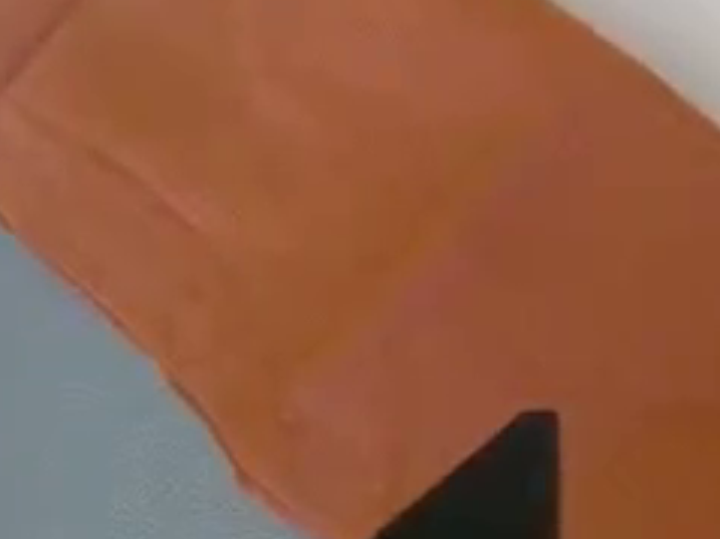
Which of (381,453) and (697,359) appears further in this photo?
(381,453)

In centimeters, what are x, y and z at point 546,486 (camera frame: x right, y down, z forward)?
(1.6, 1.9, 8.4)

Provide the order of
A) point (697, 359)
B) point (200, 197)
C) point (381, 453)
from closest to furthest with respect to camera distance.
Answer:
point (697, 359), point (381, 453), point (200, 197)

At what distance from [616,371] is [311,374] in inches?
2.51

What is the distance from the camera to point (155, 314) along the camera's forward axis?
0.751ft

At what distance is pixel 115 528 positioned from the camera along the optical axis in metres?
0.23

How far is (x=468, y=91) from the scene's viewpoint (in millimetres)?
204

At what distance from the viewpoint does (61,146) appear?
0.24 m

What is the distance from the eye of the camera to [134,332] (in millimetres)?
232

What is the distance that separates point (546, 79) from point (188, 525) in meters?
0.12

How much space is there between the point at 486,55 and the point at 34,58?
11.0 cm

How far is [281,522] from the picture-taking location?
0.711 ft

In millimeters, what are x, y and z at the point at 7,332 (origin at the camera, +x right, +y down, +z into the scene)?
(-81, 15, 256)

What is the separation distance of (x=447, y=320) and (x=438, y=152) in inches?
1.38

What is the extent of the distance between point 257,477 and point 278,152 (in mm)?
69

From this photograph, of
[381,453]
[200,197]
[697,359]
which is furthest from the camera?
[200,197]

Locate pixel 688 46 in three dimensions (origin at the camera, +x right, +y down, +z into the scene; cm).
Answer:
(6.9, -4.7, 19.9)

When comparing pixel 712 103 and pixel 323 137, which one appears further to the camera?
pixel 323 137

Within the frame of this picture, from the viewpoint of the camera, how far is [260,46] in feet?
0.74

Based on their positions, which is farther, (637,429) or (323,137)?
(323,137)

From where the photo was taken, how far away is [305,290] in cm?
21.3

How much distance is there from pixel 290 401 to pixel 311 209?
41 millimetres

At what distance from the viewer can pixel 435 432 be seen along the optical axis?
0.640 ft
